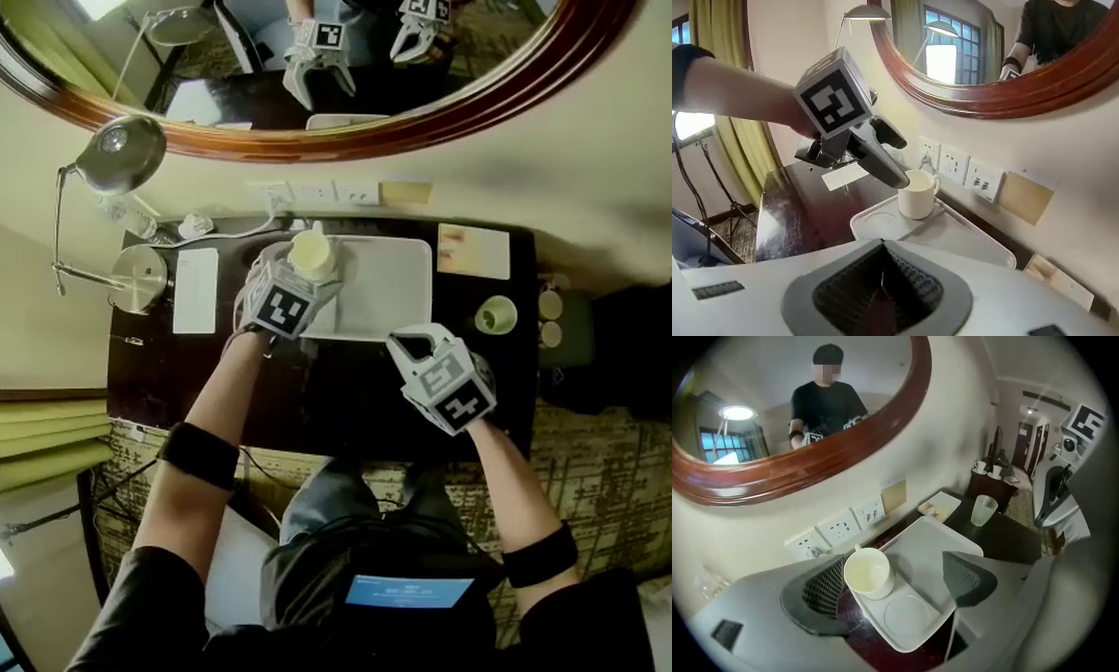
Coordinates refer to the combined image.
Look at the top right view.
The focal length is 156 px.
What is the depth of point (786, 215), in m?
0.43
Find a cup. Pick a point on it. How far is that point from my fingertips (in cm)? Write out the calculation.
Where the fingertips would meet: at (872, 231), depth ≈ 10.7 cm
Cup: at (917, 194), depth ≈ 32.1 cm
Forward = object depth − fingertip depth = 32.1 − 10.7 = 21.4 cm
Right of the fingertips ≈ 8.2 cm
Down from the fingertips ≈ 2.5 cm
Total distance = √(forward² + right² + down²) = √(21.4² + 8.2² + 2.5²) = 23.1 cm
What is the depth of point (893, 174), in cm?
21.4
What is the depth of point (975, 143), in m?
0.34
